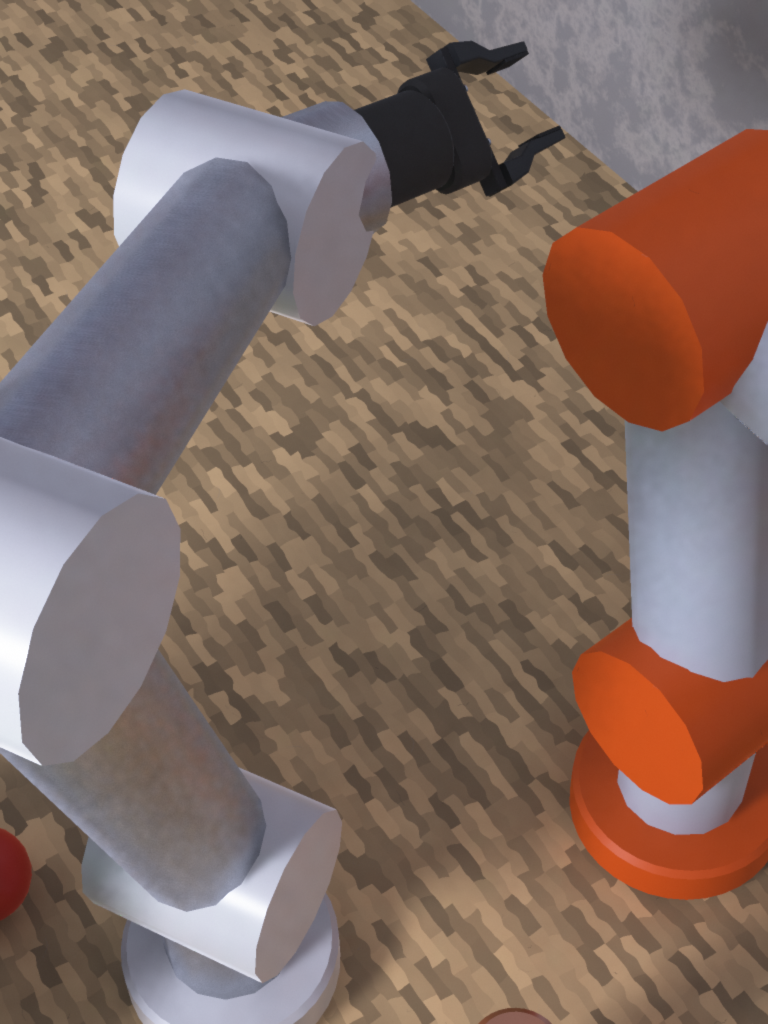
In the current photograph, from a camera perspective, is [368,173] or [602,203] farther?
[602,203]

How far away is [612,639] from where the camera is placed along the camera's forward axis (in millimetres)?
978

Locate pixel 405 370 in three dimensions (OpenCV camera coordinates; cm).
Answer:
(1.8, -12.0, 140.0)

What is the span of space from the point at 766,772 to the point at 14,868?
1.617 ft

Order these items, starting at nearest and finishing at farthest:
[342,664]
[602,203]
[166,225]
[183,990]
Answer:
[166,225] < [183,990] < [342,664] < [602,203]

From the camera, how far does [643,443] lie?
2.807 ft

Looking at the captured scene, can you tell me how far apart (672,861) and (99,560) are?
1.974 feet

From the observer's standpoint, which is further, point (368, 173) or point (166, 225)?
point (368, 173)

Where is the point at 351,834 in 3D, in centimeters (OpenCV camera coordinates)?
(-2.2, 21.7, 111.0)

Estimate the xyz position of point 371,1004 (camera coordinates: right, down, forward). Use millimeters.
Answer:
(-8, 307, 1031)

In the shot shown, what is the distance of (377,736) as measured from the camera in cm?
116.1

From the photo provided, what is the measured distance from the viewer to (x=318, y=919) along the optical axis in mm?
1031

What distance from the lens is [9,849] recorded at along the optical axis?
1049mm

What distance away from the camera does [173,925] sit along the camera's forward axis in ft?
2.986

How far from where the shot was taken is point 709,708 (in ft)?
3.080

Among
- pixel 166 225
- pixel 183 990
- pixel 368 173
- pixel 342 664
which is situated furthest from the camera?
pixel 342 664

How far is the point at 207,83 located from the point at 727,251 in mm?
1028

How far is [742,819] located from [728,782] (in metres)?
0.058

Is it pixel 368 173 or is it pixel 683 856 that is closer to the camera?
pixel 368 173

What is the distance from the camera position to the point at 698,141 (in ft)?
4.720

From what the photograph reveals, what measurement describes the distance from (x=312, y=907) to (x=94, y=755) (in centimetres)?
32.5

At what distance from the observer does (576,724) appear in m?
1.165

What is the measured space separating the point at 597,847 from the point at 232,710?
27.7 cm
